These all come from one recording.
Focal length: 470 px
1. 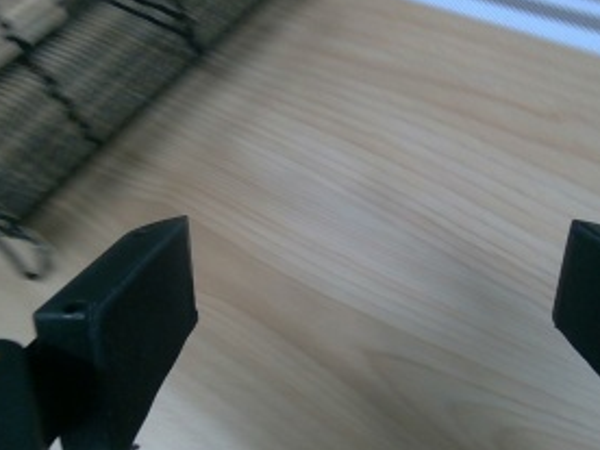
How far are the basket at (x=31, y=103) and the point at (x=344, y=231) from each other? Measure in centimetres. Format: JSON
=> {"answer_cm": 17.6}
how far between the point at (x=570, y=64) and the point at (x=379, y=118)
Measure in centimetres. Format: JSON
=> {"answer_cm": 9.3}
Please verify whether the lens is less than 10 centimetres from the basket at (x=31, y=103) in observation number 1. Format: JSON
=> {"answer": false}
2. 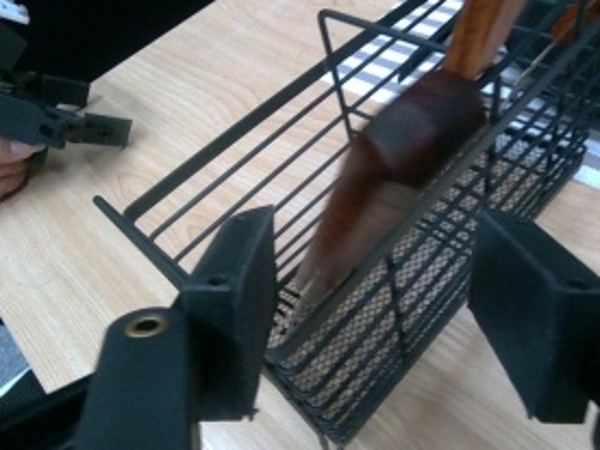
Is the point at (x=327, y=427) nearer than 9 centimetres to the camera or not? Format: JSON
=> {"answer": false}
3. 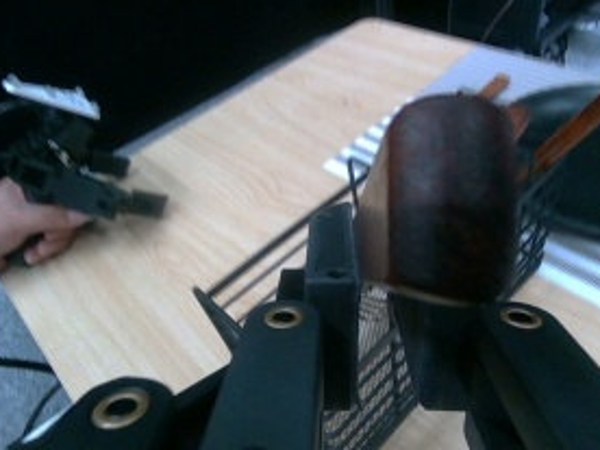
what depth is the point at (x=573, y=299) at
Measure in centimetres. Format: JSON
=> {"answer_cm": 32.9}
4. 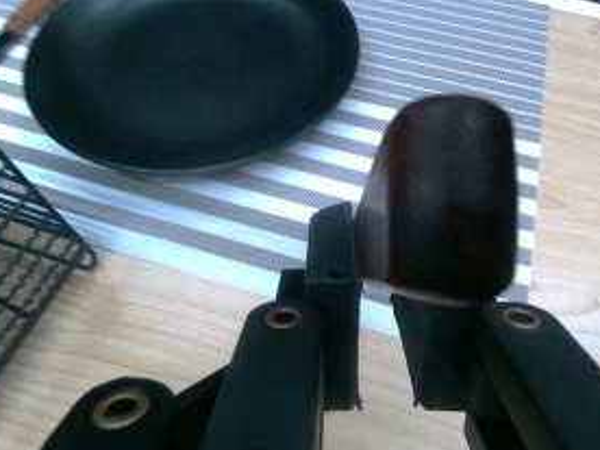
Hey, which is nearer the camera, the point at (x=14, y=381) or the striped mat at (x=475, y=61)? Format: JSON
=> {"answer": "point at (x=14, y=381)"}
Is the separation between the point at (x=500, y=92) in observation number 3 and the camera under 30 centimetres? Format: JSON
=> {"answer": false}
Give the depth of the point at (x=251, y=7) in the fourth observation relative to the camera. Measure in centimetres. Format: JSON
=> {"answer_cm": 35.1}
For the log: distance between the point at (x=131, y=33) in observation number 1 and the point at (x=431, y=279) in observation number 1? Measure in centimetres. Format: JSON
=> {"answer_cm": 20.7}
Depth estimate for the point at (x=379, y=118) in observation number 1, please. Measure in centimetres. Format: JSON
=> {"answer_cm": 21.1}
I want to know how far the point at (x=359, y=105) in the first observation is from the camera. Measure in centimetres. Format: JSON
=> {"answer_cm": 21.6}
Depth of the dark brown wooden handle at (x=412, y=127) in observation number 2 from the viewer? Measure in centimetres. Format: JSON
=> {"answer_cm": 12.9}
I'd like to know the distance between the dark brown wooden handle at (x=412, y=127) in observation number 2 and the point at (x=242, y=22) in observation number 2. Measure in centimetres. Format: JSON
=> {"answer_cm": 42.7}
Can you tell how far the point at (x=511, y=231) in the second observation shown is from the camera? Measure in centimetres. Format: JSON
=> {"answer_cm": 8.8}
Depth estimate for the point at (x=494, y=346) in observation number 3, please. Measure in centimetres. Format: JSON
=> {"answer_cm": 6.6}
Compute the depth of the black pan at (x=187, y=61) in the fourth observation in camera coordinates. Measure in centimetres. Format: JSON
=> {"answer_cm": 32.8}
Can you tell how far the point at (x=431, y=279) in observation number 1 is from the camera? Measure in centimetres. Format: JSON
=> {"answer_cm": 17.0}
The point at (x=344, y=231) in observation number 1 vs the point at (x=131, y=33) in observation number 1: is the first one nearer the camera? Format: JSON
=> {"answer": true}
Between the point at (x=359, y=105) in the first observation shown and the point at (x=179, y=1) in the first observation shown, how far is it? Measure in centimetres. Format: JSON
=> {"answer_cm": 12.7}
